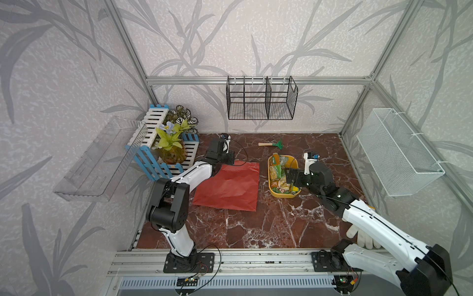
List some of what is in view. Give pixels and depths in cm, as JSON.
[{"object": "clear acrylic shelf", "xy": [93, 177], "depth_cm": 65.2}, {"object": "white wire basket", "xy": [407, 168], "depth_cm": 63.0}, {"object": "potted artificial plant", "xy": [172, 144], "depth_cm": 85.0}, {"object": "black wire basket", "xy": [248, 98], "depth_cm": 106.1}]
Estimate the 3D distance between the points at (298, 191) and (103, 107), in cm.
91.0
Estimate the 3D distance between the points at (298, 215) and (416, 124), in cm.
62.7
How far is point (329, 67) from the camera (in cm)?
94.1
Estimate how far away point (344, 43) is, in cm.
85.1
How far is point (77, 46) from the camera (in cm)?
60.4
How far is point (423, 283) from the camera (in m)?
0.39
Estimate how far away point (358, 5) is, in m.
0.74
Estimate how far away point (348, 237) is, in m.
0.82
